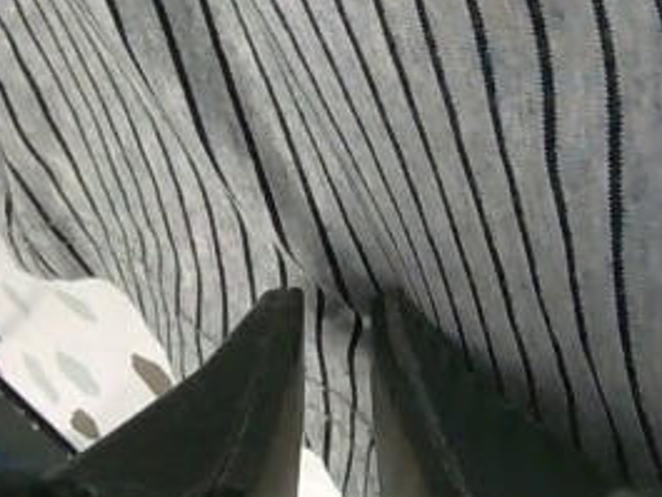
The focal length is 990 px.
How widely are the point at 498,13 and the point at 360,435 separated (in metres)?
0.099

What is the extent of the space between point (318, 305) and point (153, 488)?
0.285 feet

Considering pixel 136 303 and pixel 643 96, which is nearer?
pixel 643 96

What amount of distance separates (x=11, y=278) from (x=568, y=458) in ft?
0.690

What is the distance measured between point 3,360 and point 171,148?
183 millimetres

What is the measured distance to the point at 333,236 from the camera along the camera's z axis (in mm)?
148

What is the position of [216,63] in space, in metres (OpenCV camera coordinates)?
(-0.016, -0.026, 0.138)

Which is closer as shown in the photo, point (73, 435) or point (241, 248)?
point (241, 248)

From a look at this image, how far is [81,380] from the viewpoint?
273 millimetres

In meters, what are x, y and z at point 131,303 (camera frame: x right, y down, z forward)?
(-0.044, 0.012, 0.220)

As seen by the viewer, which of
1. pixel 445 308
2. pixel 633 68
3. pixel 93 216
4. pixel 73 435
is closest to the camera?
pixel 633 68

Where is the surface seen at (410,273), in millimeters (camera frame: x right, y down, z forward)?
(11, 3, 140)

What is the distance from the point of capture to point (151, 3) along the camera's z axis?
5.32 inches

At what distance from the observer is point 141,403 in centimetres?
24.9

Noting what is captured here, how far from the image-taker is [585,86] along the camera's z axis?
96 millimetres

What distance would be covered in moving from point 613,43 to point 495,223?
0.034 m

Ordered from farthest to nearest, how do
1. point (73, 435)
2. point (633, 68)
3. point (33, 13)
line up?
point (73, 435) → point (33, 13) → point (633, 68)

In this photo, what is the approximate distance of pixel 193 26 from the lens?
135mm

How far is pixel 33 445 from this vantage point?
0.335 metres

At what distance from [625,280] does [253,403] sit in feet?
0.142

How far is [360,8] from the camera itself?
0.111 metres

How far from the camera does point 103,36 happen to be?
145mm

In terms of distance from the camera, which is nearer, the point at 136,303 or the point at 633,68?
the point at 633,68
